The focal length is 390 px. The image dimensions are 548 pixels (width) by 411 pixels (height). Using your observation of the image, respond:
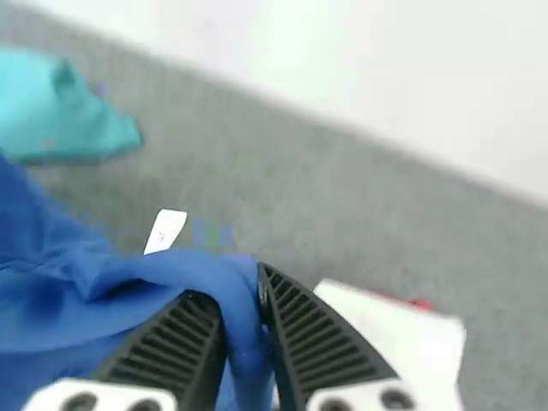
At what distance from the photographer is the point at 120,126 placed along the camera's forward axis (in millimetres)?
404

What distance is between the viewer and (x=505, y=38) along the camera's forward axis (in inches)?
15.04

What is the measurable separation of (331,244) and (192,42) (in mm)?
291

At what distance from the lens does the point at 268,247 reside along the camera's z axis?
0.400m

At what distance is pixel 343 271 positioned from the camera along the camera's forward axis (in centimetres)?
41.0

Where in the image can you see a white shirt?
(402, 334)

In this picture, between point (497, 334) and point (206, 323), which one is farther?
point (497, 334)

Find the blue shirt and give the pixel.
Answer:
(129,282)

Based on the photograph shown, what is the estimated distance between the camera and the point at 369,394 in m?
0.074

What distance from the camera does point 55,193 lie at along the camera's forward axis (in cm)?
36.7

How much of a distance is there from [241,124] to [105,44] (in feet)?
0.636

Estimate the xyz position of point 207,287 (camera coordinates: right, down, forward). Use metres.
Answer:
(-0.022, 0.023, 0.111)

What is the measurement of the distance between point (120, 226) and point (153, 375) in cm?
31.2

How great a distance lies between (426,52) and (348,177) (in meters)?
0.161

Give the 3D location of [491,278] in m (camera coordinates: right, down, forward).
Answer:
(0.248, 0.086, 0.460)

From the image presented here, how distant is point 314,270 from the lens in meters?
0.401

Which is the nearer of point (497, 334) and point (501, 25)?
point (501, 25)

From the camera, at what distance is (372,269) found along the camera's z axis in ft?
1.381
